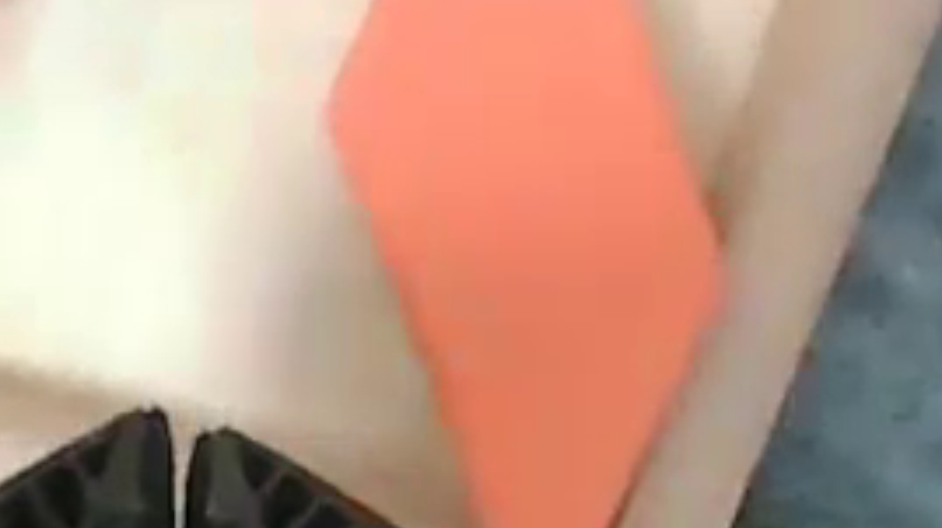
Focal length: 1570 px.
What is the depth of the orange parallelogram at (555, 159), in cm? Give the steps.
True size ≈ 2.6 cm
Opposite edges: (368, 213), (681, 123)
Apparent size = √((681 - 368)² + (213 - 123)²) = 326 px
Distance from the camera = focal length × true size / apparent size = 1570 × 2.6 / 326 = 12.5 cm
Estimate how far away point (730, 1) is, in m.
0.129
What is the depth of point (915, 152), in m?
0.136
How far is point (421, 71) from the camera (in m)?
0.126
